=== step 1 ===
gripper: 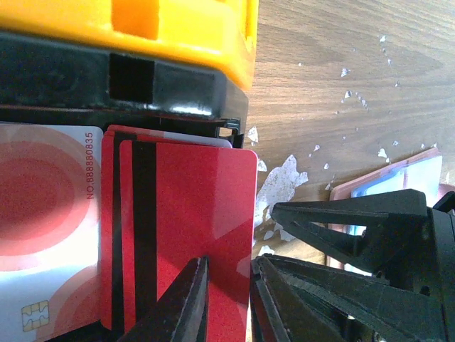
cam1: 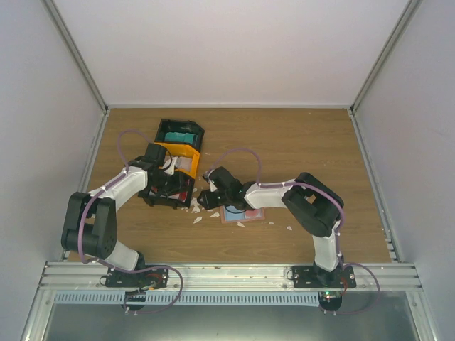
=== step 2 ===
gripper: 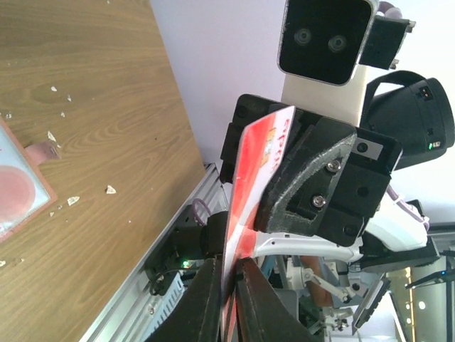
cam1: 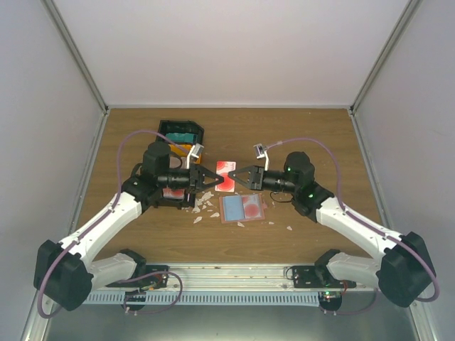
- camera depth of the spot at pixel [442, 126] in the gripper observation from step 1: 0.27 m
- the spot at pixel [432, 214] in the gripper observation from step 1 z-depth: 0.14 m
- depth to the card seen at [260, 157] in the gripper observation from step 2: 0.08 m
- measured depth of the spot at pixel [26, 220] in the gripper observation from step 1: 0.10 m
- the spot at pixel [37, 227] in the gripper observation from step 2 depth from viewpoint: 0.29 m
